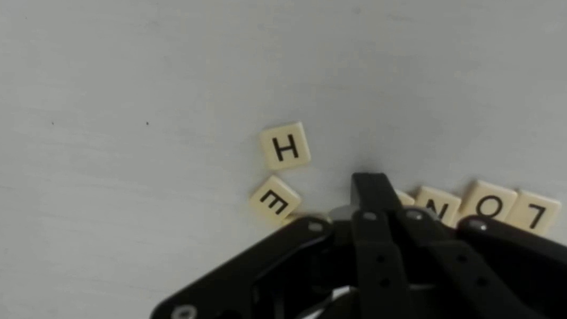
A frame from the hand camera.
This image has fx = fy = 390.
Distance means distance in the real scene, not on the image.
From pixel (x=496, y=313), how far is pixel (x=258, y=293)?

0.052 m

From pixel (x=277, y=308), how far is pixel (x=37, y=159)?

0.151 m

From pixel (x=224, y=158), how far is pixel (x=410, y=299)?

0.114 m

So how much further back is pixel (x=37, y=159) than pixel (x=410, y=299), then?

0.111 m

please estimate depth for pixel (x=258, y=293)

0.096 m

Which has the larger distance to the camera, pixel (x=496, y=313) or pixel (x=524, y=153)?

pixel (x=524, y=153)

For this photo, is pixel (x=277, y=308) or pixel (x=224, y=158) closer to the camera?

pixel (x=277, y=308)

